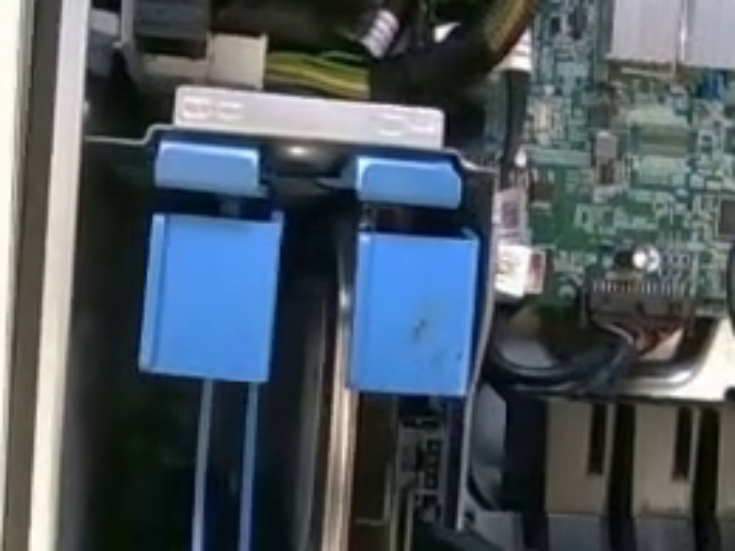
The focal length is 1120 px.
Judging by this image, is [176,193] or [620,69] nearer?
[176,193]

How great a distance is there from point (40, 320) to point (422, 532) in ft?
0.243

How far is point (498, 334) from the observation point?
13.32 inches

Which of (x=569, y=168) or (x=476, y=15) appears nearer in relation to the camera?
(x=476, y=15)

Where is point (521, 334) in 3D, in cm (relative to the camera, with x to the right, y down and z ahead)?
(4.6, 1.8, 34.0)

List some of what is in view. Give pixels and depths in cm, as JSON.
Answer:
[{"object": "fan shroud", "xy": [722, 464], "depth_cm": 26.1}, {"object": "disk", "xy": [374, 549], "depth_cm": 19.3}]

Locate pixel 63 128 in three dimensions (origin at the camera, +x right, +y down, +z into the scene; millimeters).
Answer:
(-46, -22, 165)

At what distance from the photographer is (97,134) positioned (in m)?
0.180

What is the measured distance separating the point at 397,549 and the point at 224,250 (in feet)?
0.198

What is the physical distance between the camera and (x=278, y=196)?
0.658 ft

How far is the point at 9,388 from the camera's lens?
0.167 m

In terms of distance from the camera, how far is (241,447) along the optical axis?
0.736 ft

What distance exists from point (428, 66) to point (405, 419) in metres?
0.098

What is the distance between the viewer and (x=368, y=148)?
188 mm

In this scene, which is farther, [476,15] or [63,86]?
[476,15]

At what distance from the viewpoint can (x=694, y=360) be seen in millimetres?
354

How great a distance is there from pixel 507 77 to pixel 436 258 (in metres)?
0.101

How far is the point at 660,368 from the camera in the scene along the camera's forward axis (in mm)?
354
